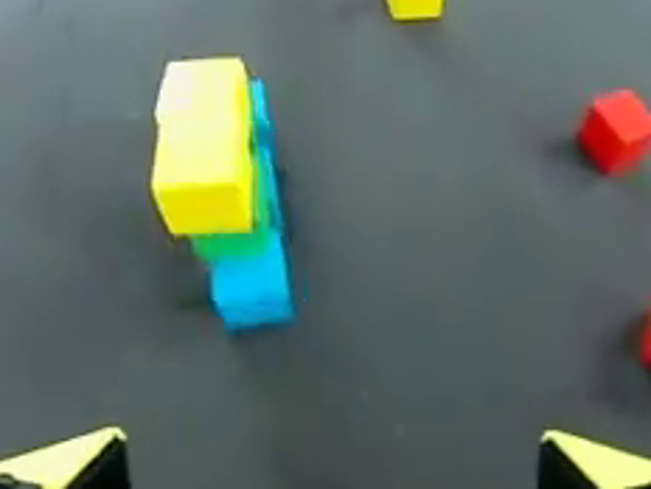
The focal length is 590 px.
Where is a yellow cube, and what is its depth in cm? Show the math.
Position in the image: (200, 155)
Edge pixels: (203, 122), (203, 231)
Apparent size = 231 - 122 = 109 px
True size ~ 3.9 cm
Depth = focal length * true size / apparent size = 590 * 3.9 / 109 = 21.1 cm
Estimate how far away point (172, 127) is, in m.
0.205
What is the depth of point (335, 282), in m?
0.272
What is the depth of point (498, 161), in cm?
30.6
